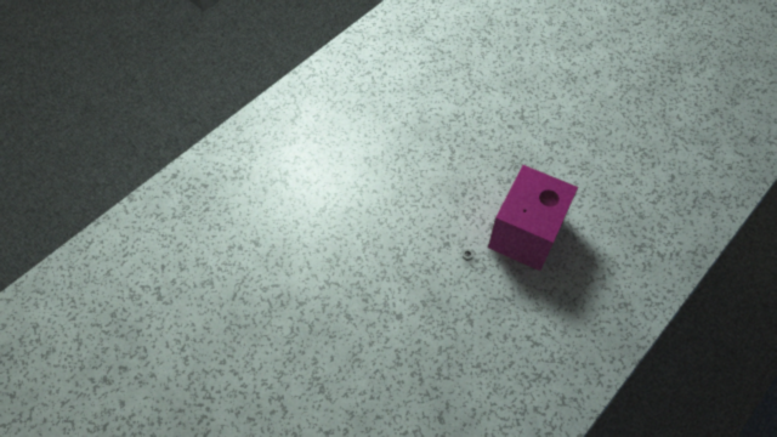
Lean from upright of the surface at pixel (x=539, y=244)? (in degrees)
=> 1 deg
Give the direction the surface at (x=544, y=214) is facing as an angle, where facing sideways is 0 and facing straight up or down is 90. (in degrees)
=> 90 deg
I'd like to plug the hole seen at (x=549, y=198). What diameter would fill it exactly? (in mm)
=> 24 millimetres
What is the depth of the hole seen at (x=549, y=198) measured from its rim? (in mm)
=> 13 millimetres
